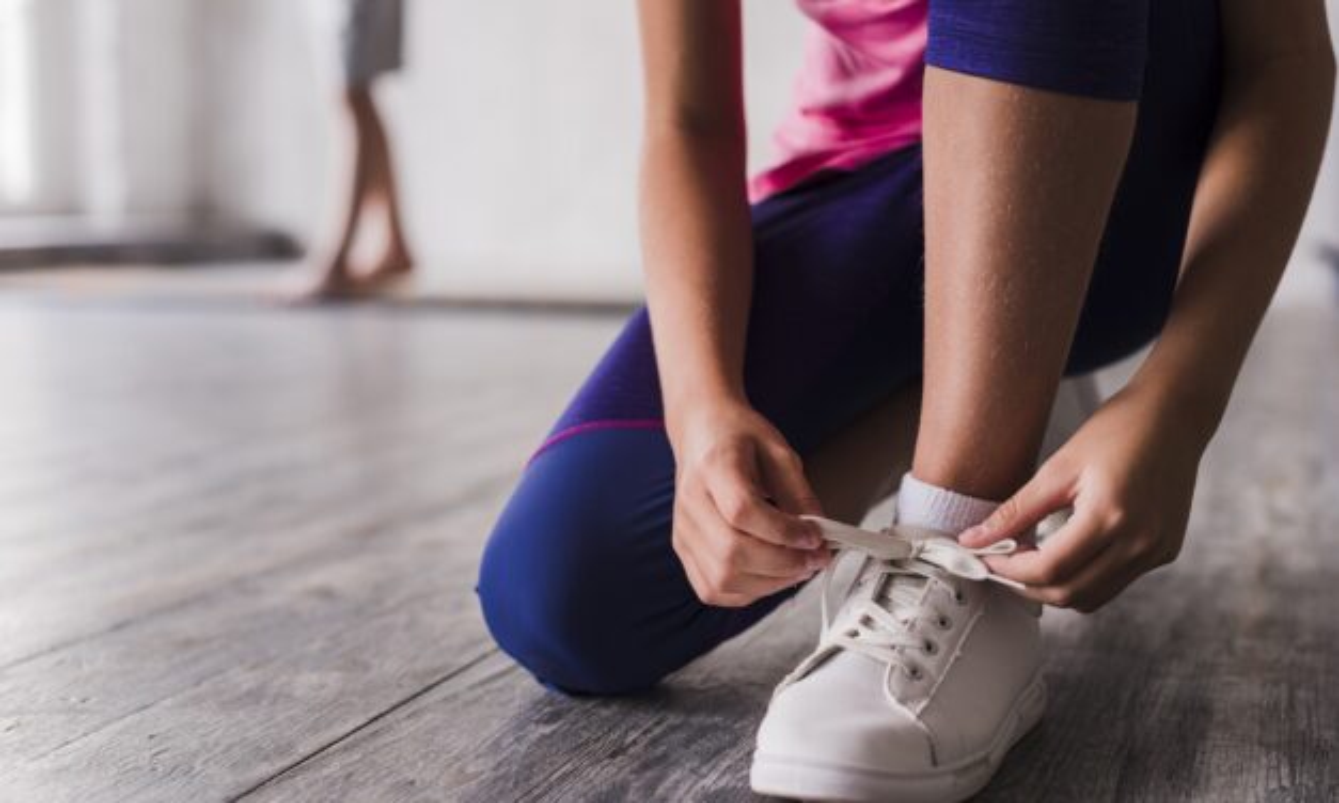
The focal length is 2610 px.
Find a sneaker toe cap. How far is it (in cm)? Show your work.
Location: (844, 722)
Edges: (767, 710), (927, 735)
Size in the image = √((927 - 767)² + (735 - 710)²) = 162 px
Actual size ≈ 8.2 cm
Distance = focal length · actual size / size in the image = 2610 · 8.2 / 162 = 132.1 cm
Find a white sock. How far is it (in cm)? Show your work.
Location: (938, 507)
Edges: (898, 498), (994, 511)
Size in the image = √((994 - 898)² + (511 - 498)²) = 97 px
Actual size ≈ 5.2 cm
Distance = focal length · actual size / size in the image = 2610 · 5.2 / 97 = 139.9 cm
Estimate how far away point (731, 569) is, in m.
1.338
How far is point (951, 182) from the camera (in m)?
1.362
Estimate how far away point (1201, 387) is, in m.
1.371
